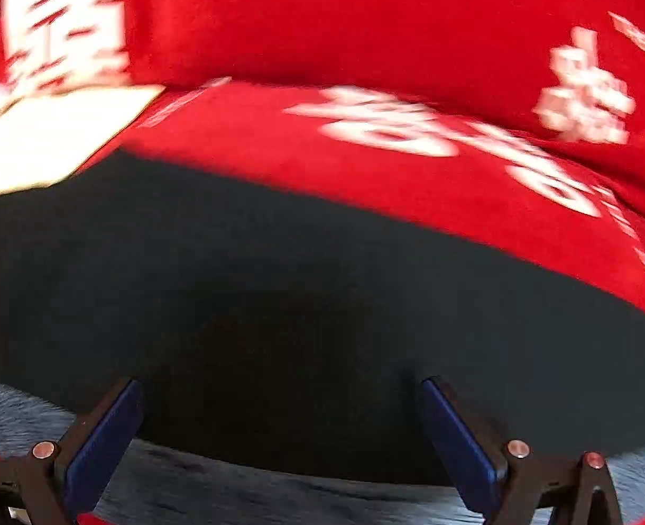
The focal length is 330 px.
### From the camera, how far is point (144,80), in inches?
About 15.5 in.

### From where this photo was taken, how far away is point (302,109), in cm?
34.3 cm from the camera.

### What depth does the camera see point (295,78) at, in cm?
It's 39.2 cm away.

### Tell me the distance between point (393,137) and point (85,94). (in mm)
Estimated: 498 mm.

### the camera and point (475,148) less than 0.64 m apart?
Yes.

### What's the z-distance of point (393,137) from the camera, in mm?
The camera is 305 mm from point (393,137).

